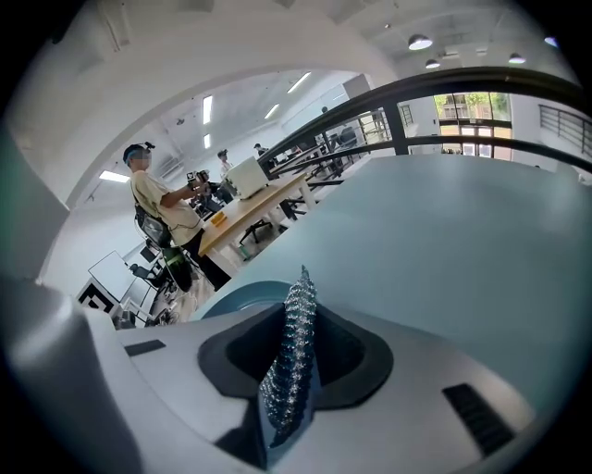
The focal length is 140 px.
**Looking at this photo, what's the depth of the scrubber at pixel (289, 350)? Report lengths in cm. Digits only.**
7.6

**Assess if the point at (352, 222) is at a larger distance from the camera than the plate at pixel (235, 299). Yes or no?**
Yes.

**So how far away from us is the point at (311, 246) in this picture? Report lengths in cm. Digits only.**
25.9

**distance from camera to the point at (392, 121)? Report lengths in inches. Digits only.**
15.8

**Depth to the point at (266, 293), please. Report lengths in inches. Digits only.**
7.4

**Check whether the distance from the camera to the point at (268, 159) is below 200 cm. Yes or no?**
Yes.

